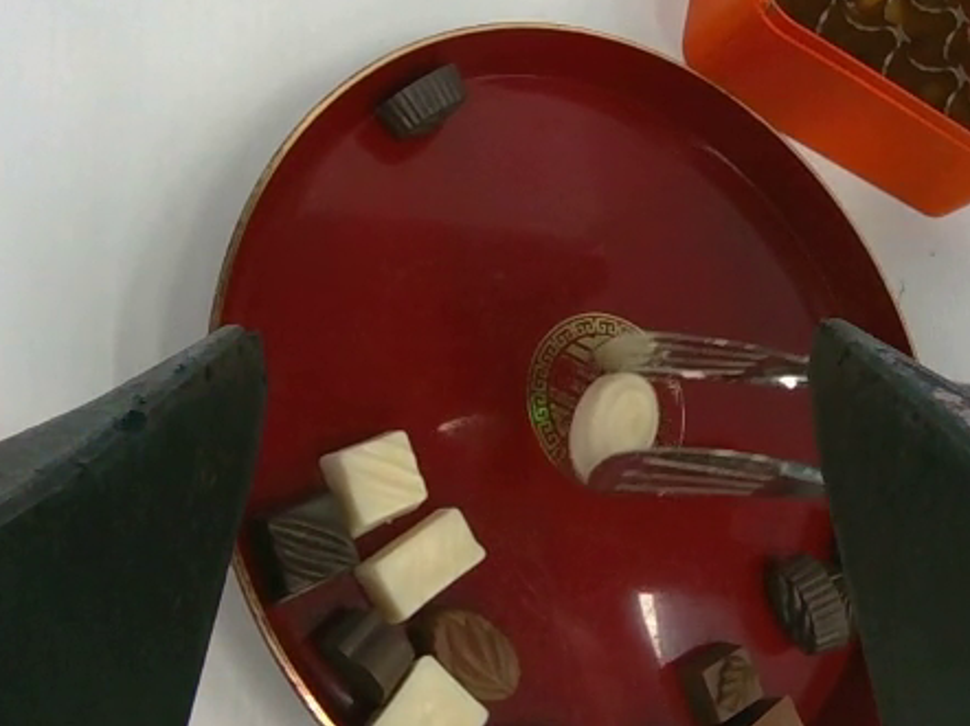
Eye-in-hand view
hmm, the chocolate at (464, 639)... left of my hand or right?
Left
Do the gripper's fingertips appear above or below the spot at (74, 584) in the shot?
Above
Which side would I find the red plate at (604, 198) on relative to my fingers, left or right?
Right
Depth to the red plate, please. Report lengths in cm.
39.5 centimetres
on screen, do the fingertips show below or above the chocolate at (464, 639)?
Above
